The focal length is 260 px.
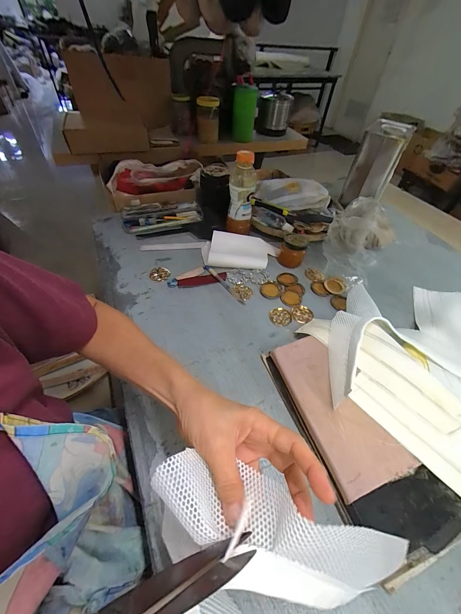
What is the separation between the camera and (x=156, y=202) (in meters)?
0.747

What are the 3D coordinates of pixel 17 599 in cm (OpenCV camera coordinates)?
(-17.1, 23.5, 20.7)

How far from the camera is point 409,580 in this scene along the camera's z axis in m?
0.298

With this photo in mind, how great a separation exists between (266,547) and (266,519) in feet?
0.057

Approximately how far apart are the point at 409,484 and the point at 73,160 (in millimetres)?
1296

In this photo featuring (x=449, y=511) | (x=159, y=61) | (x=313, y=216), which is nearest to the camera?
(x=449, y=511)

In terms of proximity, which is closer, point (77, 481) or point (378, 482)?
point (77, 481)

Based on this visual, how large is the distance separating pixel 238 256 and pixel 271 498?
47.9cm

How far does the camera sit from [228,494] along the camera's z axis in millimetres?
218

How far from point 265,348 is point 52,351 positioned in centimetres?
33.1

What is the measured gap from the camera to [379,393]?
15.51 inches

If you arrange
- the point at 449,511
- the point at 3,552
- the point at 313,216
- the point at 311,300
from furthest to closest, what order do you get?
the point at 313,216 > the point at 311,300 > the point at 449,511 > the point at 3,552

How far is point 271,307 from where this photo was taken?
0.549m

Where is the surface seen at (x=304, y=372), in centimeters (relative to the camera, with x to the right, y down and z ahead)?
(11.8, 10.5, 41.0)

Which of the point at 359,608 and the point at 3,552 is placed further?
the point at 359,608

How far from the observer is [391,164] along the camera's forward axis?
0.653 meters

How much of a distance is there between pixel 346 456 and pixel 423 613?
16.3 cm

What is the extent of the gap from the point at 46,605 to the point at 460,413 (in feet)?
1.824

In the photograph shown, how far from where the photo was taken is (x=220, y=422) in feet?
0.792

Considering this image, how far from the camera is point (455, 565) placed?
310 millimetres

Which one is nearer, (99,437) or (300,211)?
(99,437)

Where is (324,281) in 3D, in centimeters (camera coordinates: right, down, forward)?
(21.9, -5.9, 60.0)

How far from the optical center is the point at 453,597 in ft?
0.959
